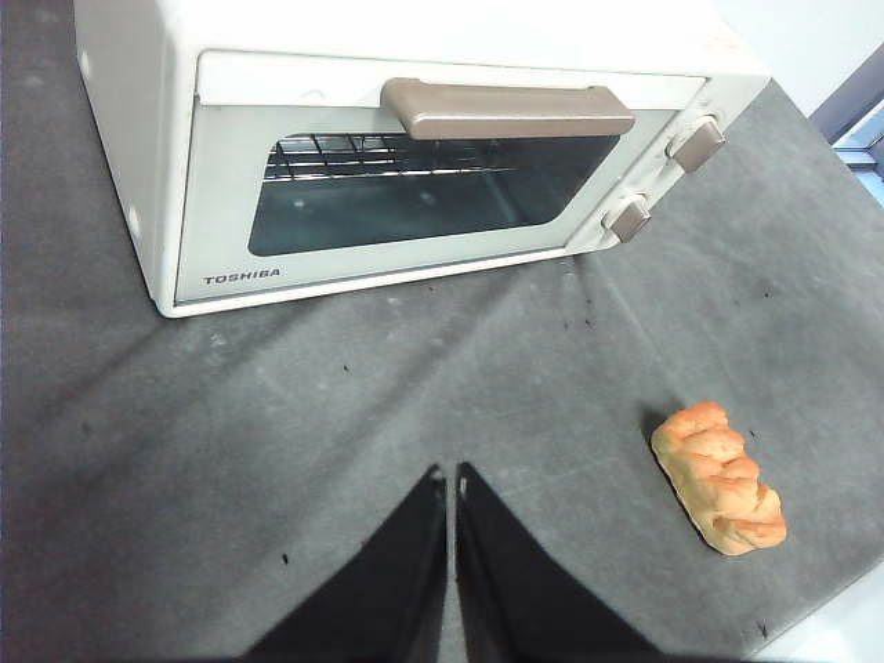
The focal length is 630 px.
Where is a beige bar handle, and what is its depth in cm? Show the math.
Pixel: (504, 109)
Endpoints: (506, 137), (508, 87)
Size in pixels = √((508 - 506)² + (137 - 87)²) = 50 px
Actual size ≈ 2.4 cm
Depth = focal length · actual size / size in pixels = 630 · 2.4 / 50 = 30.2 cm
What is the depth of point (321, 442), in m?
0.37
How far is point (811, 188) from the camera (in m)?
0.83
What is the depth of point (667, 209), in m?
0.66
